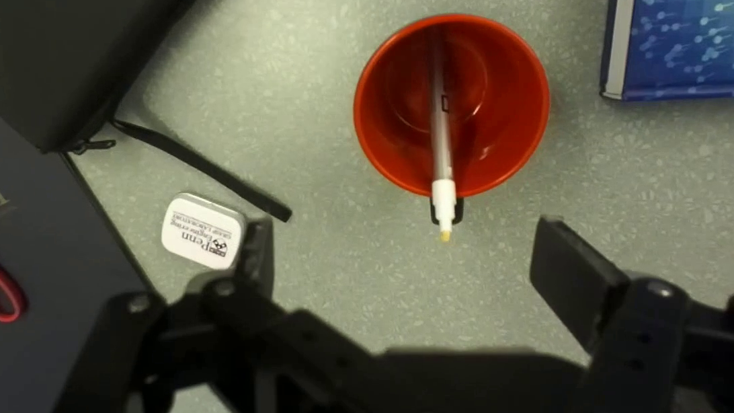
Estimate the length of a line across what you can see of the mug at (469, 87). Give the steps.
True span ≈ 8.7 cm
Endpoints: (382, 175), (521, 37)
Apparent span = √((521 − 382)² + (175 − 37)²) = 196 px
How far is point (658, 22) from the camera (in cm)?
24.6
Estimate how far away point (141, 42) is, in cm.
28.7
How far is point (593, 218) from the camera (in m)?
0.320
